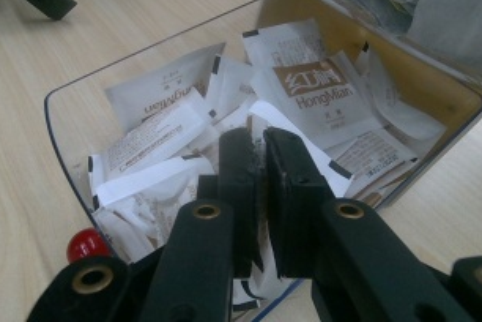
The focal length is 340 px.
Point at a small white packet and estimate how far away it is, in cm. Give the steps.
Location: (145, 95)
Edges: (115, 111), (211, 64)
Apparent size = sqrt((211 - 115)^2 + (111 - 64)^2) = 107 px
Physical size ≈ 5.6 cm
Distance = focal length * physical size / apparent size = 340 * 5.6 / 107 = 17.8 cm
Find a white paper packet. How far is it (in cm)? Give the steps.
Location: (312, 90)
Edges: (297, 65), (336, 144)
Apparent size = sqrt((336 - 297)^2 + (144 - 65)^2) = 88 px
Physical size ≈ 4.5 cm
Distance = focal length * physical size / apparent size = 340 * 4.5 / 88 = 17.4 cm
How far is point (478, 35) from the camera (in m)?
0.117
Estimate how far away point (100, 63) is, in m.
0.250
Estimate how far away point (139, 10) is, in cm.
30.5
